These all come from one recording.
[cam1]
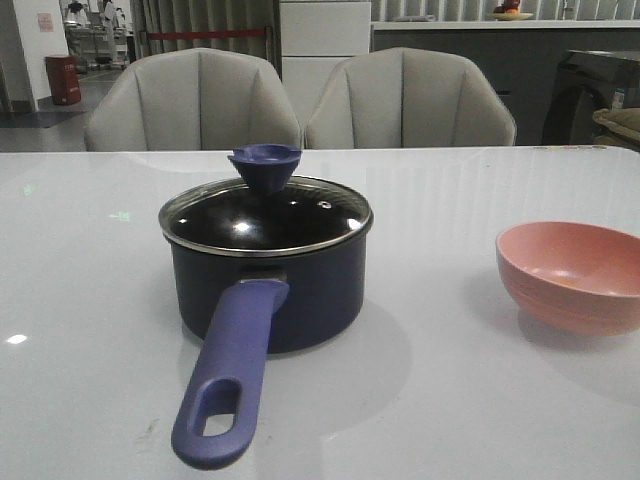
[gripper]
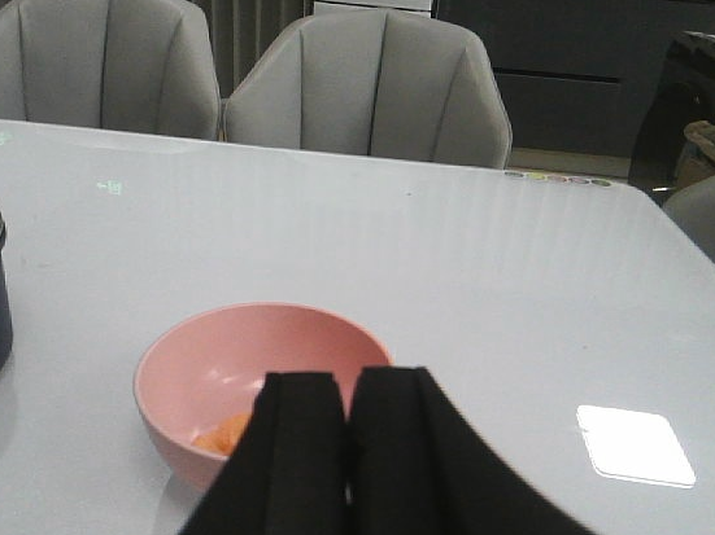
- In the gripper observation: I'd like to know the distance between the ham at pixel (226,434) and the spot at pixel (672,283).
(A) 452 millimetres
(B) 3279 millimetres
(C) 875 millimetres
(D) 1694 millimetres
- A
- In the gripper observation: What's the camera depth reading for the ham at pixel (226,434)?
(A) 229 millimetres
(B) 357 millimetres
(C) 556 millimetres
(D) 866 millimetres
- B
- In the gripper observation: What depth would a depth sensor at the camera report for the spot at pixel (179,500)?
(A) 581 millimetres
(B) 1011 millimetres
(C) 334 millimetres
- C
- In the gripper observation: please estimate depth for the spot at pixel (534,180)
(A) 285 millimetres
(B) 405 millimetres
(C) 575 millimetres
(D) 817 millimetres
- D
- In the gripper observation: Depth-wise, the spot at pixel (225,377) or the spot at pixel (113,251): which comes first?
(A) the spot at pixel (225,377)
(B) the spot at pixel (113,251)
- A
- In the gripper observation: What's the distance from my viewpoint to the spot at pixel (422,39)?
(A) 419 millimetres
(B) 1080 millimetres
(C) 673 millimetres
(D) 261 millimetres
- B
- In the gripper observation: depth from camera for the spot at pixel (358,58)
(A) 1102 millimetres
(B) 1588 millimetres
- A
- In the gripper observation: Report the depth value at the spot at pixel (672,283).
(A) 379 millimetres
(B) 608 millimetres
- B
